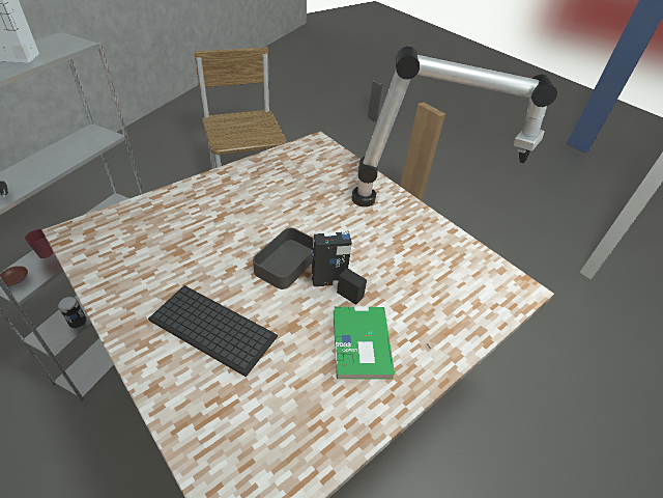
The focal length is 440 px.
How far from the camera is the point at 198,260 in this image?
4.147 feet

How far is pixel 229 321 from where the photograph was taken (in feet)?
3.62

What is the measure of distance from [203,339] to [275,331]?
0.572 ft

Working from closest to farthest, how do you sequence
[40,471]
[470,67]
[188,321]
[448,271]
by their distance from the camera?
1. [188,321]
2. [470,67]
3. [448,271]
4. [40,471]

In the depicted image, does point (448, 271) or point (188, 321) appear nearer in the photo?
point (188, 321)

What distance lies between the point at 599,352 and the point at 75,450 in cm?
243.3

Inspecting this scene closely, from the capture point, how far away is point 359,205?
4.884 feet

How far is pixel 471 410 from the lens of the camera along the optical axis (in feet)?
6.41

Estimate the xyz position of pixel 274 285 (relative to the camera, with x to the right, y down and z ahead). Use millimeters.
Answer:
(-159, 102, 1214)

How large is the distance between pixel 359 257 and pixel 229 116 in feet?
5.92

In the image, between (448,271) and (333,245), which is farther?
(448,271)

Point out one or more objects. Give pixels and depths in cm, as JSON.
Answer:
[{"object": "book", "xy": [362, 343], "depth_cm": 107.7}, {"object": "bin", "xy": [284, 258], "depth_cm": 129.0}, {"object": "box", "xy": [351, 285], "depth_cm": 115.4}]

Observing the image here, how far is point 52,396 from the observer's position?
1.86 meters

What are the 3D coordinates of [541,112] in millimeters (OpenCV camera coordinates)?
(584, -379, 1220)

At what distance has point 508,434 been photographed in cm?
188.6

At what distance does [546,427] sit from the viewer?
1.92 metres

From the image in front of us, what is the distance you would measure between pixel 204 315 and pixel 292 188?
0.60m

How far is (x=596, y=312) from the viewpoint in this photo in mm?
2410
